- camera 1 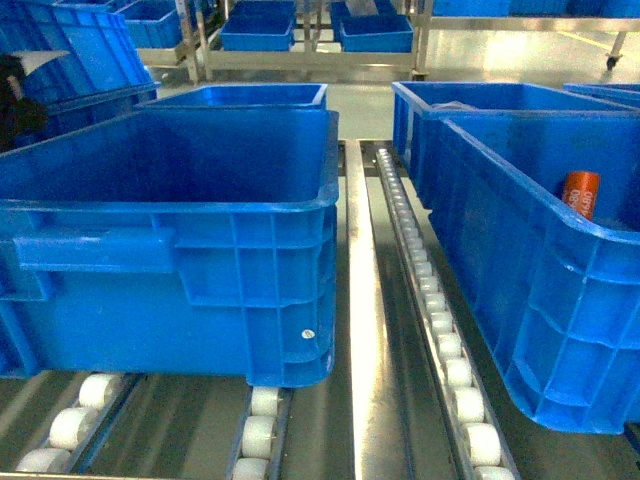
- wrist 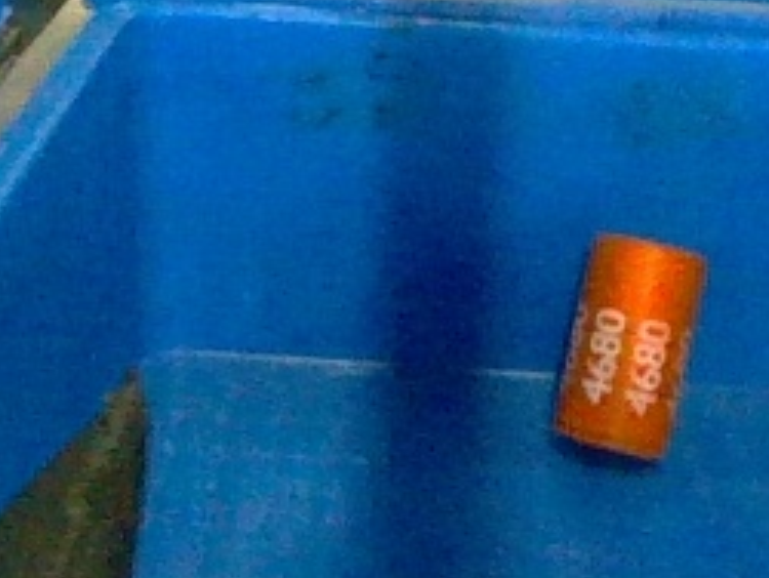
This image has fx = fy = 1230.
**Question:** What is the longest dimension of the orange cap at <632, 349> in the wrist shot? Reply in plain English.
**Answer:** Tip to tip, the orange cap at <632, 349> in the wrist shot measures about 0.082 meters.

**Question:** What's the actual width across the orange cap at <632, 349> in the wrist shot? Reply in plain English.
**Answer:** The orange cap at <632, 349> in the wrist shot is roughly 0.042 meters across.

